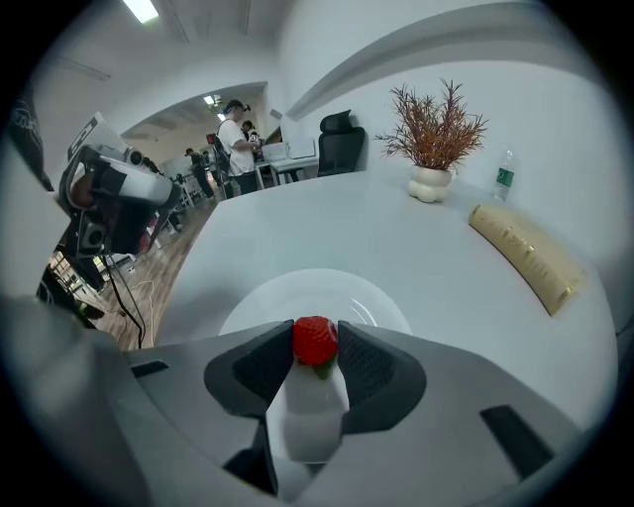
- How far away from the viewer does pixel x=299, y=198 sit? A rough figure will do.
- The camera is 389 millimeters from pixel x=299, y=198.
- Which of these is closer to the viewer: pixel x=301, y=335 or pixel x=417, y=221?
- Pixel x=301, y=335 is nearer.
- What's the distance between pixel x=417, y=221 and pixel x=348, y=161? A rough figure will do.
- Close to 1014 millimeters.
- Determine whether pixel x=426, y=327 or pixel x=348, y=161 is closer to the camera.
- Pixel x=426, y=327 is closer to the camera.
